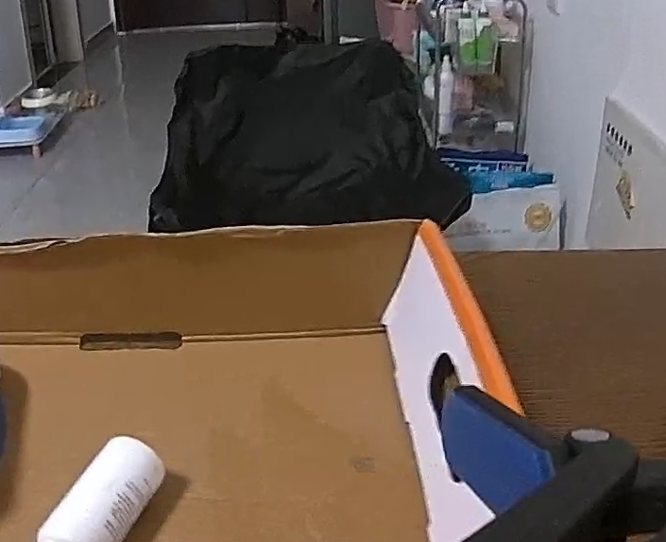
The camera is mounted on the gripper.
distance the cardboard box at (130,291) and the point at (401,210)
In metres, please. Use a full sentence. The vector from the cardboard box at (130,291) to the point at (401,210) has a length of 0.982 m.
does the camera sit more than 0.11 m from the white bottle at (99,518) Yes
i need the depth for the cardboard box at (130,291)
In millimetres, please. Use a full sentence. Looking through the camera, the cardboard box at (130,291) is about 372 mm away.
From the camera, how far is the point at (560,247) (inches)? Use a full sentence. The range from the camera to the point at (560,247) is 63.6 in.
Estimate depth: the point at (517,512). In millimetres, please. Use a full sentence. Measured from the camera, the point at (517,512) is 76 mm away.
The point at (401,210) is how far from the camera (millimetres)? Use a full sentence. The distance from the camera to the point at (401,210) is 1316 mm.
